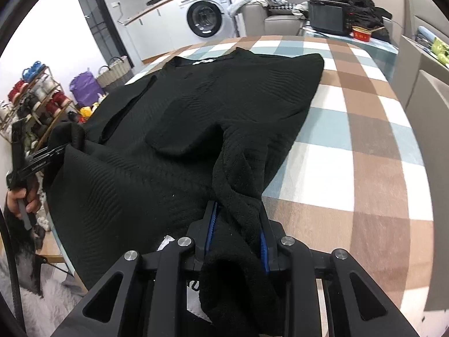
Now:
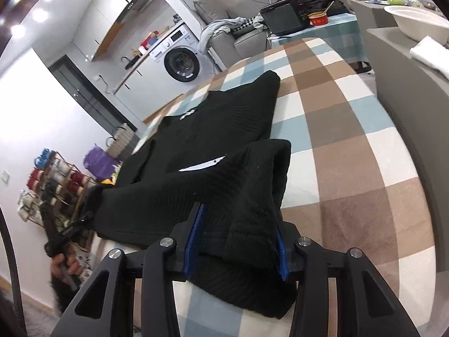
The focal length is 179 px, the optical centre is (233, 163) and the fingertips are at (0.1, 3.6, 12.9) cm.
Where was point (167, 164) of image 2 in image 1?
[169, 104]
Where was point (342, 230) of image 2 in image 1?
[368, 249]
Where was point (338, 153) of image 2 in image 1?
[376, 167]
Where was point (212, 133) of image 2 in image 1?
[234, 89]
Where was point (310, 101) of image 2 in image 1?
[353, 103]
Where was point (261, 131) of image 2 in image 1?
[301, 107]
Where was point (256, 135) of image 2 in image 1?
[295, 109]
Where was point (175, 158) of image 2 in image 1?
[180, 100]
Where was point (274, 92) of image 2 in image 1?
[317, 77]
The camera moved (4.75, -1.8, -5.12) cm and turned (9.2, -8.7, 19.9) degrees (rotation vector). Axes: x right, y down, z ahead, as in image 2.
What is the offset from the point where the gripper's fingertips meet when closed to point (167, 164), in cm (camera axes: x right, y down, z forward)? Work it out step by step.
Match in image 1: (169, 104)
Lens distortion: too large to triangulate
Depth ≈ 34.1 cm
Right of the camera ≈ -13.1 cm
Down from the camera ≈ 0.0 cm
From the fingertips = (right, down, depth) − fingertips = (-13.1, 0.0, 34.1) − (0.1, 3.6, 12.9) = (-13.2, -3.6, 21.2) cm
Between the fingers? no
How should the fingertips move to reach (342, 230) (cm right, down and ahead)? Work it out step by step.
Match in image 1: (368, 249)
Lens distortion: too large to triangulate
Depth ≈ 12.3 cm
Right of the camera ≈ 9.3 cm
Down from the camera ≈ 5.6 cm
From the fingertips = (right, down, depth) − fingertips = (9.3, 5.6, 12.3) − (0.1, 3.6, 12.9) = (9.2, 2.0, -0.6) cm
Between the fingers? no
